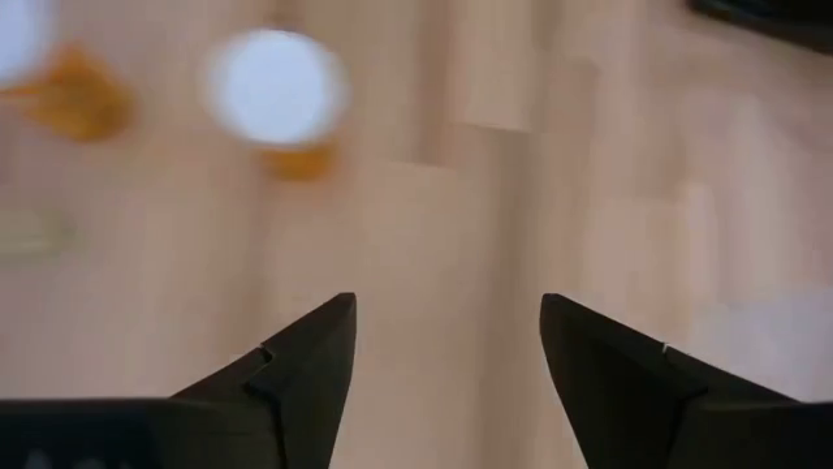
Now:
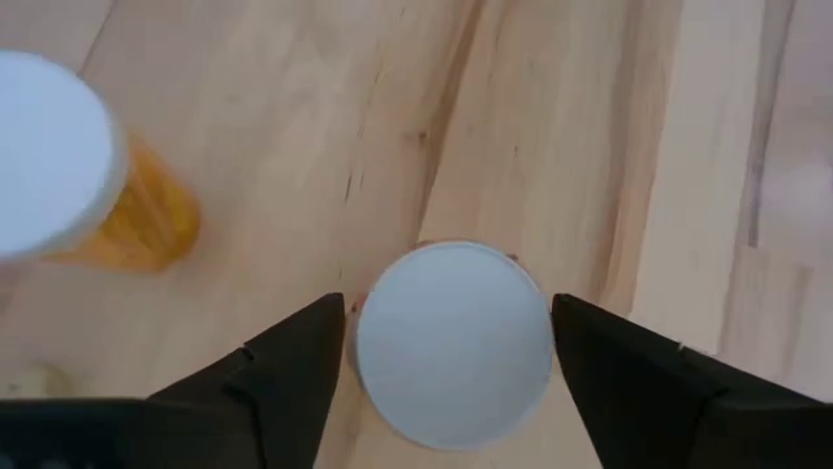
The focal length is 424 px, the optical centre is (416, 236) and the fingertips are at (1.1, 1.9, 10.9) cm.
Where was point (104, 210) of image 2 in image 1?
[48, 69]
